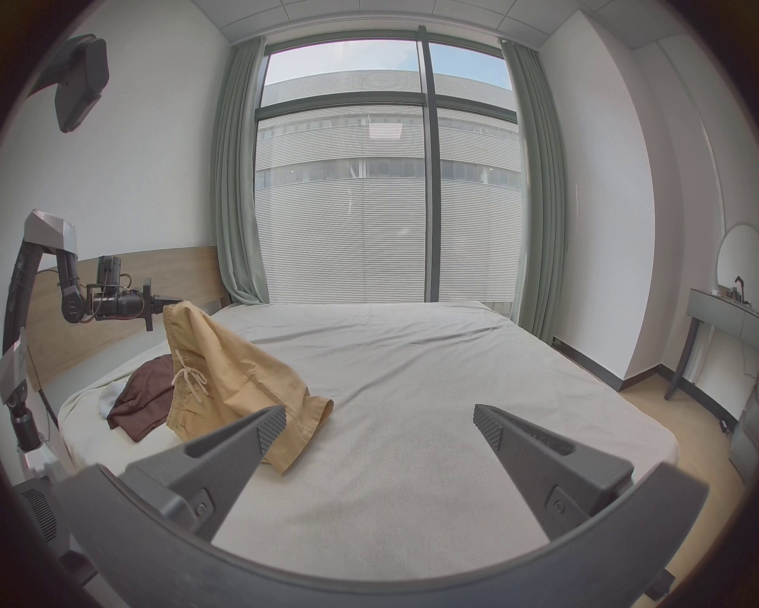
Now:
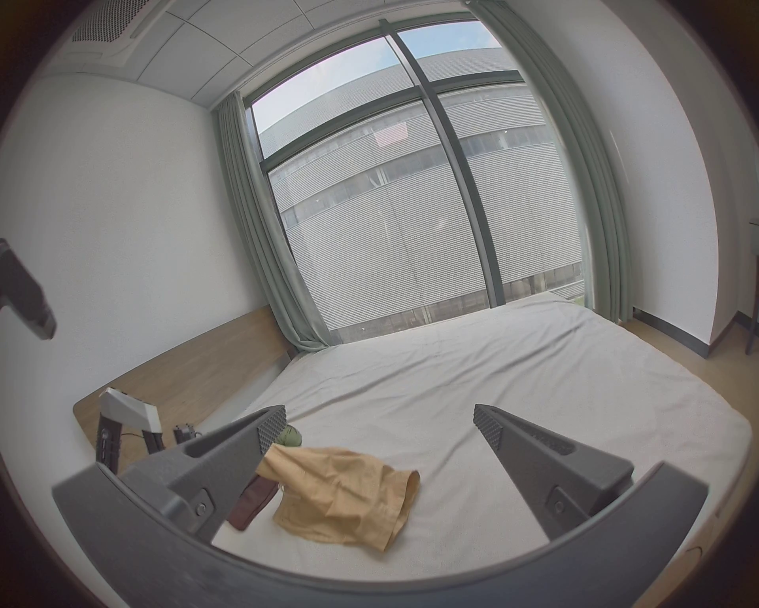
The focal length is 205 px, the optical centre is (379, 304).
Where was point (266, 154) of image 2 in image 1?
[264, 104]
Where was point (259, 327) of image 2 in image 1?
[199, 265]
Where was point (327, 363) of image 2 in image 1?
[258, 315]
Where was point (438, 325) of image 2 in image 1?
[372, 305]
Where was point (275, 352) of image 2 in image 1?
[208, 295]
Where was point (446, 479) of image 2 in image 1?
[349, 411]
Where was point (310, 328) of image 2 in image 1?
[250, 280]
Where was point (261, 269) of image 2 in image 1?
[220, 209]
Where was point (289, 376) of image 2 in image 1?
[218, 320]
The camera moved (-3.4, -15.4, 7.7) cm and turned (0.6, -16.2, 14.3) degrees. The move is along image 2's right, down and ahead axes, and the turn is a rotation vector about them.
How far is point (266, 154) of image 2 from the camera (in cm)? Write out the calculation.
Same point in image 1: (264, 104)
Lens distortion: too large to triangulate
Estimated depth ≈ 142.4 cm
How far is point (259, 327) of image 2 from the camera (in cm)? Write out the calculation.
Same point in image 1: (199, 265)
Lens distortion: too large to triangulate
Estimated depth ≈ 134.8 cm
